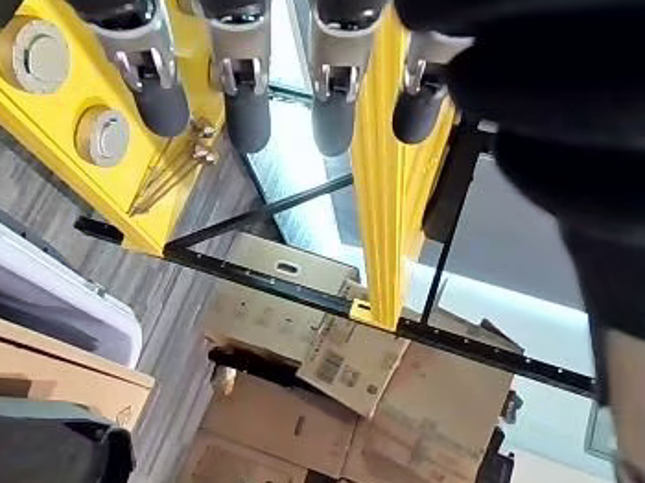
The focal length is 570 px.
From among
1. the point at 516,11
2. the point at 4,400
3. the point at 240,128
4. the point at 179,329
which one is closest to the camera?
the point at 516,11

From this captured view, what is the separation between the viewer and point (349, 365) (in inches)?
65.57

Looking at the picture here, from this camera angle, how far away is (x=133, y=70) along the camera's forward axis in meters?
0.146

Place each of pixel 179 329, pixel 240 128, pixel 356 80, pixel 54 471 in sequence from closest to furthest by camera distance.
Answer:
pixel 356 80 → pixel 240 128 → pixel 54 471 → pixel 179 329

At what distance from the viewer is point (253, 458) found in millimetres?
1975

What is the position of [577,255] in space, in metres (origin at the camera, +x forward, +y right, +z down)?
(0.076, 0.033, 0.002)

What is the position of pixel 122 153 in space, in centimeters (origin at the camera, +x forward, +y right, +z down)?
(88.4, -30.8, -13.3)

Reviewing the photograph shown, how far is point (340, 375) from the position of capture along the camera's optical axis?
1.661m

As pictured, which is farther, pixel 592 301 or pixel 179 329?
pixel 179 329

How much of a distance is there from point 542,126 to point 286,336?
1.692 metres

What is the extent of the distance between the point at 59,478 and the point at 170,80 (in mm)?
389

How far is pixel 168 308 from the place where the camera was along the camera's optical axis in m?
1.636

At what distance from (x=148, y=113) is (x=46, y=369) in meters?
0.315

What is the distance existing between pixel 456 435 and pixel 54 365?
1418 millimetres

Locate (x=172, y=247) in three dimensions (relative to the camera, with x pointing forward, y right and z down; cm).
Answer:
(108.6, -28.6, 1.5)

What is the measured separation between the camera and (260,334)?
5.714ft

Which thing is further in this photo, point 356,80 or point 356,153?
point 356,153

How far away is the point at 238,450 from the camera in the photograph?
199.3 centimetres

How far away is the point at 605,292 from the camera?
0.244 ft

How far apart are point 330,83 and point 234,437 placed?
2017mm

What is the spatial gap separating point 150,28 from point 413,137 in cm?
10.2

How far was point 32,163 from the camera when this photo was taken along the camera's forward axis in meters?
1.021

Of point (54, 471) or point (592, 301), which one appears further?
point (54, 471)
